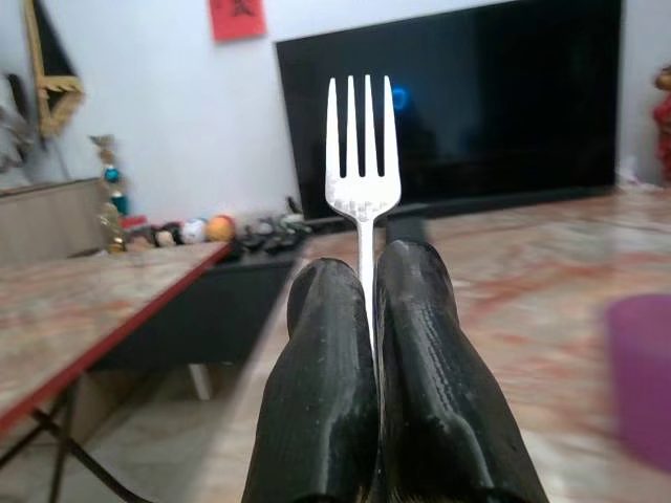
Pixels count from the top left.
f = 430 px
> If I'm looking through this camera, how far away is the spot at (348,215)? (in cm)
12.7 cm or so.
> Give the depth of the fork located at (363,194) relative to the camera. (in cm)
Depth: 12.9 cm.
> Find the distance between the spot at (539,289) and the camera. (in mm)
491 mm from the camera.
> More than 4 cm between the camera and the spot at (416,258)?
yes
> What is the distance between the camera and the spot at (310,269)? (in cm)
Looks like 10.0 cm.
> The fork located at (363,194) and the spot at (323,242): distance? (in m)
Best guess: 0.726 m.
